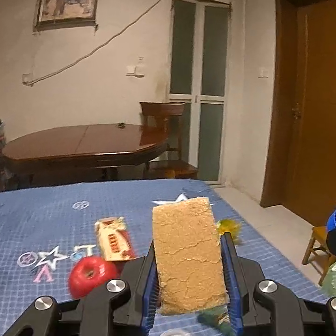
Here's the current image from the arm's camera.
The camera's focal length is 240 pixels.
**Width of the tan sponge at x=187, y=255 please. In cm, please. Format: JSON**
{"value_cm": 2.6}

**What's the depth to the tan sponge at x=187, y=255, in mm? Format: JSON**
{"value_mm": 90}

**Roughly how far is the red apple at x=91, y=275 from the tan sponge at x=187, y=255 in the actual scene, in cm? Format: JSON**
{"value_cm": 24.2}

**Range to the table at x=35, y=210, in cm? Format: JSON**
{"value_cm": 51.4}

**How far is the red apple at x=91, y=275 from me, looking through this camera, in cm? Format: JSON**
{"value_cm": 27.2}

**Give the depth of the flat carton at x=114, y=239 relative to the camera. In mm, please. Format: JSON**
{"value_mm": 405}

